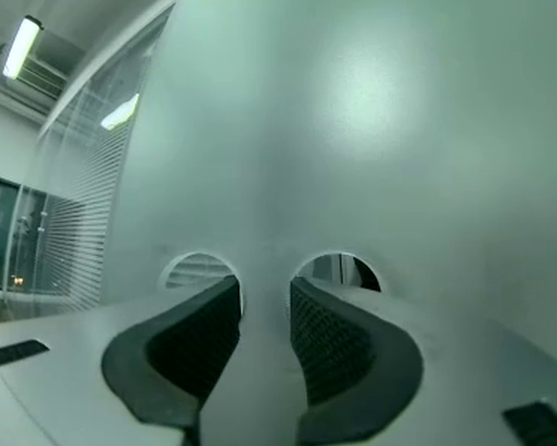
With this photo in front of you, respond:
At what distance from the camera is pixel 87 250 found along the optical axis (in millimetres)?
660

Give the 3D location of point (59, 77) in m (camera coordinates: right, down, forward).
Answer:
(-3.148, -1.860, 1.908)

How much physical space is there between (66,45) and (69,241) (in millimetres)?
3239

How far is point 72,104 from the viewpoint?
4.514 ft

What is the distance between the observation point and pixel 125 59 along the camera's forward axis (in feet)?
3.063

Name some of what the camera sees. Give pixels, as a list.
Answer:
- door (409,80)
- pale handle bar (262,394)

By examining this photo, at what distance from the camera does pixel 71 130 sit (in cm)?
109.9

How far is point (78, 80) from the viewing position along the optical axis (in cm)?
150.7

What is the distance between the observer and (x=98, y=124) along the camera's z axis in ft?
2.778

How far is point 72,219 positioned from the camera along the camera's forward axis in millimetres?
786

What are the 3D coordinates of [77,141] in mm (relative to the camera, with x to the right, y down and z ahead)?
(-1178, -408, 971)

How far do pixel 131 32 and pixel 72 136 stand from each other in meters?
0.833

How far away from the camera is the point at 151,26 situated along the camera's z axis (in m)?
0.871
